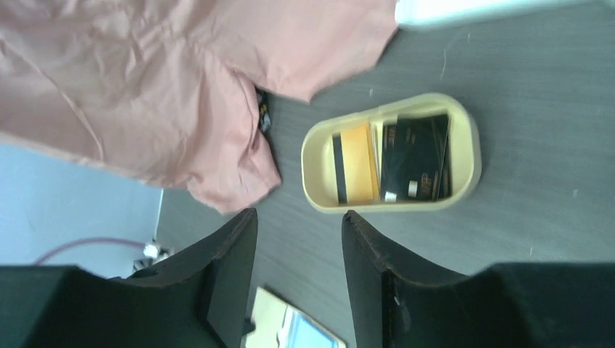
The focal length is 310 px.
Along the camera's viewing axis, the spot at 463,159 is 0.29 m out.
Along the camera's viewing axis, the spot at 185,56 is 0.43 m out.
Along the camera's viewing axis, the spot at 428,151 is 0.31 m out.
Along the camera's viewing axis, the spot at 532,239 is 0.26 m out.
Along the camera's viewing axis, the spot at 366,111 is 0.35 m out.
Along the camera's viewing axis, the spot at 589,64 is 0.24 m out.
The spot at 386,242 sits 0.10 m from the camera.
